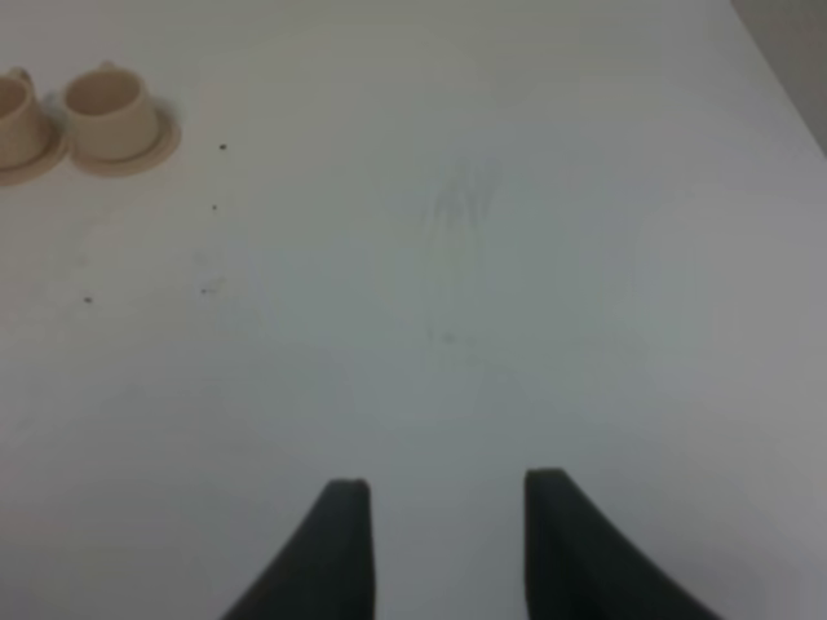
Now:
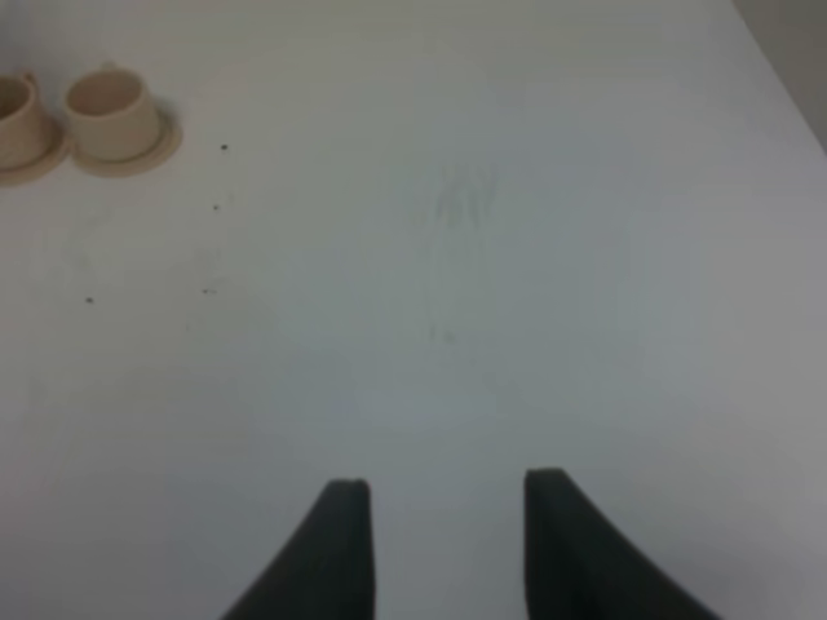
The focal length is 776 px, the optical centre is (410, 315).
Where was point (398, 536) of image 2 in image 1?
[397, 537]
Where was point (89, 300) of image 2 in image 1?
[87, 300]
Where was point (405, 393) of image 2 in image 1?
[404, 393]
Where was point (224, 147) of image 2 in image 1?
[222, 147]
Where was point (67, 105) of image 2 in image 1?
[66, 104]
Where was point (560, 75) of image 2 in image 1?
[558, 76]
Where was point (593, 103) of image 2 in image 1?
[591, 104]
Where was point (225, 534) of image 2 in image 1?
[224, 534]
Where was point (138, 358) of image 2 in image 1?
[137, 358]
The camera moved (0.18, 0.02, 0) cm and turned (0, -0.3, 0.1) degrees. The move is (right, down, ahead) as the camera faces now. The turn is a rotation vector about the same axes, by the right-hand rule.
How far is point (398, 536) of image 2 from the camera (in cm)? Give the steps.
Match in image 1: (397, 537)
Lens distortion: small
Without the rotation = (397, 537) rotated by (0, 0.3, -0.1) degrees = (401, 537)
Shift in x = 401 - 398 = 3 px, too small to triangulate
Depth by eye ≈ 35.4 cm
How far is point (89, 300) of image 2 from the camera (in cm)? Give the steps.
Match in image 1: (87, 300)
Lens distortion: small
Without the rotation = (87, 300) rotated by (0, 0.3, -0.1) degrees = (92, 301)
Shift in x = 92 - 89 = 3 px, too small to triangulate
Depth by eye ≈ 45.0 cm
